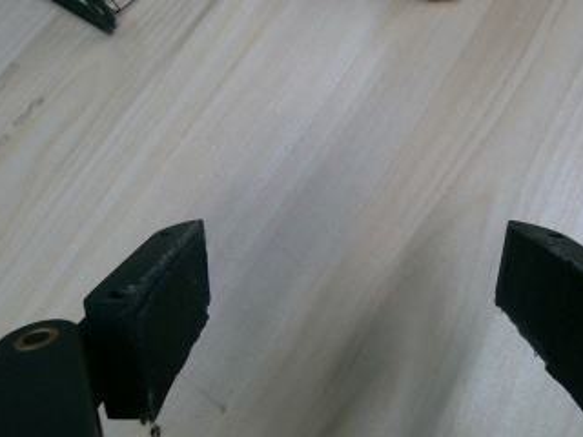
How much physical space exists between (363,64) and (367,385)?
0.428ft

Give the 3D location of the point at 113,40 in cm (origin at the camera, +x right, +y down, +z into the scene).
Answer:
(-8.5, -8.6, 19.7)

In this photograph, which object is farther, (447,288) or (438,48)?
(438,48)

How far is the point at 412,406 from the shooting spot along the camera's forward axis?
134 millimetres

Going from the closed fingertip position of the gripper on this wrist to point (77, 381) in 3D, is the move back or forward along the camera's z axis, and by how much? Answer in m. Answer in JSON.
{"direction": "back", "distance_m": 0.057}

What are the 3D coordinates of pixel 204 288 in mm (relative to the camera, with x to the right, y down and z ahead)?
(-21, 17, 98)

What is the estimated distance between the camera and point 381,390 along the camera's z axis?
5.38 inches

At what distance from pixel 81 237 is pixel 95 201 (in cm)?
1.6

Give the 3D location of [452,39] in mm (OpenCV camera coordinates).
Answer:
(70, -78, 166)

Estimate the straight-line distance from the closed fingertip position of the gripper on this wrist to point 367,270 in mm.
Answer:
39

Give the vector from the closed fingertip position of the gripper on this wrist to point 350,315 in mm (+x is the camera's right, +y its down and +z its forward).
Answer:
(4, 28, 32)

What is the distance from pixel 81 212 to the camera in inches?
6.91

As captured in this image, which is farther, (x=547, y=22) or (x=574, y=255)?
(x=547, y=22)

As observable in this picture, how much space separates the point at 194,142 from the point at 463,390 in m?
0.14

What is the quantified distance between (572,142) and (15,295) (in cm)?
23.3

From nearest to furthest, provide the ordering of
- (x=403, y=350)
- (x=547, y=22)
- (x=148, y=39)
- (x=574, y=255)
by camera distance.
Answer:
(x=574, y=255)
(x=403, y=350)
(x=547, y=22)
(x=148, y=39)

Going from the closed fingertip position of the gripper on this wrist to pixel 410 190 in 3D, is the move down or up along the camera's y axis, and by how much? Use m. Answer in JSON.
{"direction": "up", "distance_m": 0.019}

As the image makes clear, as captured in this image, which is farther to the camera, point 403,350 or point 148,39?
point 148,39

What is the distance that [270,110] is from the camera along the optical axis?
17.2 centimetres

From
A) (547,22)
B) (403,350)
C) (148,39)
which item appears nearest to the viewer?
(403,350)

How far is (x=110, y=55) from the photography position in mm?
195

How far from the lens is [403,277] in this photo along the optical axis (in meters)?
0.14

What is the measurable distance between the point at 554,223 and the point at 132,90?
188 mm

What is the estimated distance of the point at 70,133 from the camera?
0.613 ft

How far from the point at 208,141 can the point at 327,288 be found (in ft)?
0.27

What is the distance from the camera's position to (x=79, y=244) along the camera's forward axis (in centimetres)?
17.2

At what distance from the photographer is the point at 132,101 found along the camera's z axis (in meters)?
0.19
